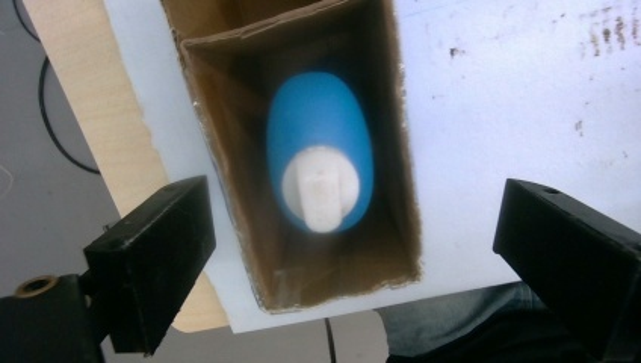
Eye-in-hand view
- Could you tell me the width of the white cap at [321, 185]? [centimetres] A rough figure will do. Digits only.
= 3
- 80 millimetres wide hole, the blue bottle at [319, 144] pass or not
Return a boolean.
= True
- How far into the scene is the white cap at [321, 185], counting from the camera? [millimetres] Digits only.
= 127
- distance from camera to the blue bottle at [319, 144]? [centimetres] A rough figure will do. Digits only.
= 14
